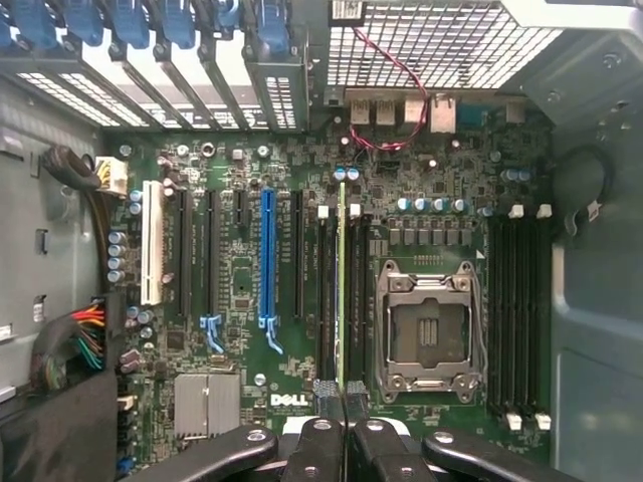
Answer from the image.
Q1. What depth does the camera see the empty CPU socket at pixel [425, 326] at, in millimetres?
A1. About 284 mm.

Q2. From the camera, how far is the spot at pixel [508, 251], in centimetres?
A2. Depth: 28.6 cm.

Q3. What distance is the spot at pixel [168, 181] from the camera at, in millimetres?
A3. The spot at pixel [168, 181] sits about 277 mm away.

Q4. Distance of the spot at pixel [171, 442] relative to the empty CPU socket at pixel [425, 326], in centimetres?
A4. Approximately 20.1 cm.

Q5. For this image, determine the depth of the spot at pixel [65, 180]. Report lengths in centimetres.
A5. That's 22.7 cm.

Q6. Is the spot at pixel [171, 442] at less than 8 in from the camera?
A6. No.

